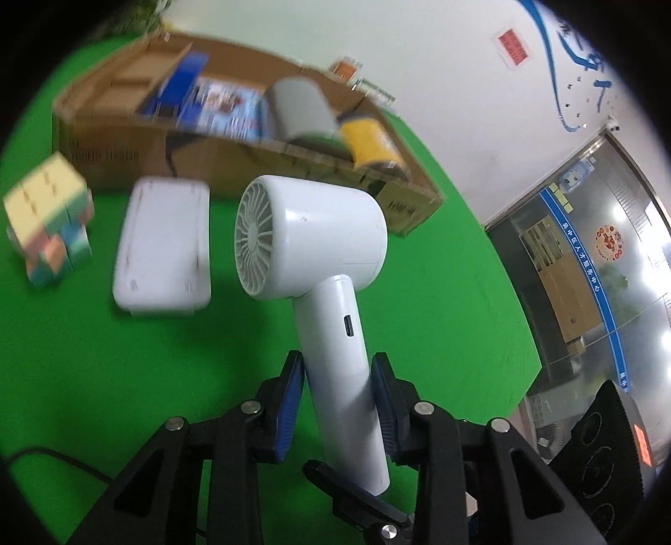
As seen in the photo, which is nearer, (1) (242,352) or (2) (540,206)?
(1) (242,352)

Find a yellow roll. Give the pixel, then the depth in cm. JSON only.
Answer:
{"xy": [369, 141], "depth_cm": 24.0}

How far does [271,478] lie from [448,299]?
1.033 ft

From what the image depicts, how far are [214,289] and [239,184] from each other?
9.0 centimetres

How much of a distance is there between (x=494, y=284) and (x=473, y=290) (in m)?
0.138

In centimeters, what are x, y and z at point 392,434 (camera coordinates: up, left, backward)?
(-4.6, -1.7, -7.0)

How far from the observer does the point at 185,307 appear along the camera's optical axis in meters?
0.136

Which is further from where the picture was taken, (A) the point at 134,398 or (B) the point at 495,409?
(B) the point at 495,409

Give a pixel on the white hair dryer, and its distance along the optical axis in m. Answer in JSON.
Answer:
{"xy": [319, 235], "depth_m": 0.097}

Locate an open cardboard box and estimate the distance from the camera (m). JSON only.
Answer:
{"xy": [235, 159], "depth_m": 0.168}

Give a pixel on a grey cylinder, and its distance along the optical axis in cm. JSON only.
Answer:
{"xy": [300, 107], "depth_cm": 20.9}

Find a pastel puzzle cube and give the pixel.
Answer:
(48, 214)

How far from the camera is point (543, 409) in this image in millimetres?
1560

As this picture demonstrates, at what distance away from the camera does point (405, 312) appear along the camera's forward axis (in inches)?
10.72

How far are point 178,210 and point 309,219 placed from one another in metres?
0.120

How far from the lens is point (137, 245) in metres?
0.124

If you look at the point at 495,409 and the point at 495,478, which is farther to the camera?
the point at 495,409

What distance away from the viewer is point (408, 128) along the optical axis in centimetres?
82.4

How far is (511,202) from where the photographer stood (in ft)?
6.046

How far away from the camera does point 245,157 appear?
0.553 feet

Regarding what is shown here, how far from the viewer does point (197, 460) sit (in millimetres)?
59

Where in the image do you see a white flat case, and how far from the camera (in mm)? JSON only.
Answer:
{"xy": [164, 247], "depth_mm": 135}

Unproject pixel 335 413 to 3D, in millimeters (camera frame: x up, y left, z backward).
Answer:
(-53, 1, -101)
